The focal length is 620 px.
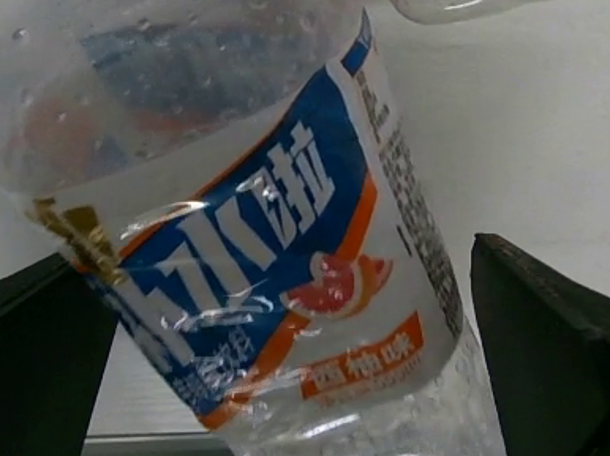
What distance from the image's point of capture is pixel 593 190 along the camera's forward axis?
0.179m

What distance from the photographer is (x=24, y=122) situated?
0.083m

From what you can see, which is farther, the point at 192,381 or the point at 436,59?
the point at 436,59

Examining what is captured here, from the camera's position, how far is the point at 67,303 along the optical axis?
11.7 cm

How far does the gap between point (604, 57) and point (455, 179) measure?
0.049 m

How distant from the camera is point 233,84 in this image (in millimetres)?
79

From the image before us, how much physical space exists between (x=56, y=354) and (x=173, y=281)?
3.3cm

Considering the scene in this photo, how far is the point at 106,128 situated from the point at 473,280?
9.6 centimetres

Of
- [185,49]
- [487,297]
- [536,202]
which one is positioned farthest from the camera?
[536,202]

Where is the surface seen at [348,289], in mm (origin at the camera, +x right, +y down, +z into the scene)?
(7, 10, 101)

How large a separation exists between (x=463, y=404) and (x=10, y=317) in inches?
3.70

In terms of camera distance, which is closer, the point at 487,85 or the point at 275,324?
the point at 275,324

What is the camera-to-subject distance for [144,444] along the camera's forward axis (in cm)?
23.8

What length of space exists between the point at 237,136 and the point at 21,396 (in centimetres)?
5.6

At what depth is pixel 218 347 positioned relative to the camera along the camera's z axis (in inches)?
4.19

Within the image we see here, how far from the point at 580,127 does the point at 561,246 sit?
1.73 inches

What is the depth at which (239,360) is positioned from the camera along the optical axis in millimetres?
109

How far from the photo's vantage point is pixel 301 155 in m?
0.084

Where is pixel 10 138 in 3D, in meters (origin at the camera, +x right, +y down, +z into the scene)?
(-0.040, -0.012, 0.085)

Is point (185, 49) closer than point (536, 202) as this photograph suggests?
Yes

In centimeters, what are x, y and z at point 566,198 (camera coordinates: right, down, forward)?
(7.7, -0.9, 18.0)

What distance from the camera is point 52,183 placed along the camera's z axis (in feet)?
0.280

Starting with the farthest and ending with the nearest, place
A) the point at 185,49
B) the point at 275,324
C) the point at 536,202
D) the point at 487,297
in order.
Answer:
1. the point at 536,202
2. the point at 487,297
3. the point at 275,324
4. the point at 185,49
